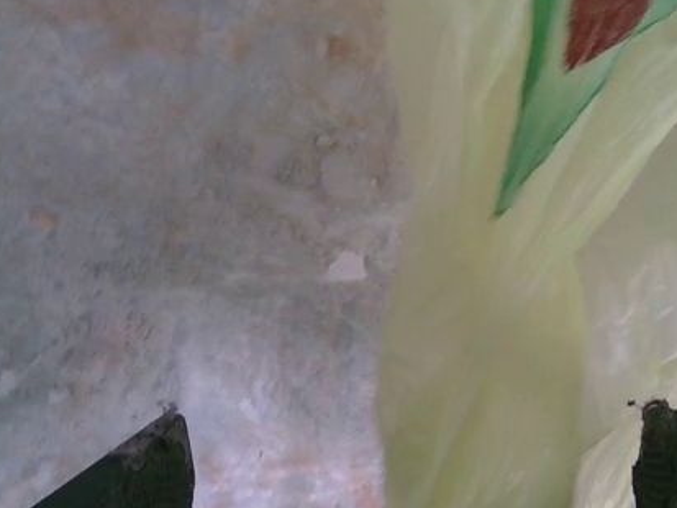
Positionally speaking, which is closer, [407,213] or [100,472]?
[100,472]

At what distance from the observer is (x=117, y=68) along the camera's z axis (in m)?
0.138

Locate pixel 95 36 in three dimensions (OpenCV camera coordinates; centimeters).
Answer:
(-5.0, -4.5, 13.6)

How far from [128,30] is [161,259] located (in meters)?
0.049

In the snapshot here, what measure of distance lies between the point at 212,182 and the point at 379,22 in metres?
0.062

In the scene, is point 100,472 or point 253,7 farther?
point 253,7

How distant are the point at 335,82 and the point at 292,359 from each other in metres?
0.070

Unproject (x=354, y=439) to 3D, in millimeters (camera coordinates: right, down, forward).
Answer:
(5, 49, 172)

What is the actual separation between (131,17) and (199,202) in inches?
1.64

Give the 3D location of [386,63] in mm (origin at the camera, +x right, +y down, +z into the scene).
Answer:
(13, -51, 168)

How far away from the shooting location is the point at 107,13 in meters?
0.136

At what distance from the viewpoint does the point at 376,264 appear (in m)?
0.172

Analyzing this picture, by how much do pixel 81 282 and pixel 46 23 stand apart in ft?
0.172

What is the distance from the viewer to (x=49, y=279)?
136 mm

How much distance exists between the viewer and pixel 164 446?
0.294ft

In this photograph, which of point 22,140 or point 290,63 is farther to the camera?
point 290,63

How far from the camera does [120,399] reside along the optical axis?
5.68 inches

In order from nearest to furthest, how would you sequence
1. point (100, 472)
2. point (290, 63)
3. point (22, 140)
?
point (100, 472) < point (22, 140) < point (290, 63)

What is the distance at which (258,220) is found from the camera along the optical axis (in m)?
0.155

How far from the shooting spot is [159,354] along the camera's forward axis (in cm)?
14.7

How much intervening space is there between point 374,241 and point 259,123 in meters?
0.043

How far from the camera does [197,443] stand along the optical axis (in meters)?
0.153

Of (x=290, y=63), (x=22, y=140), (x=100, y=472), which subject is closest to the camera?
(x=100, y=472)
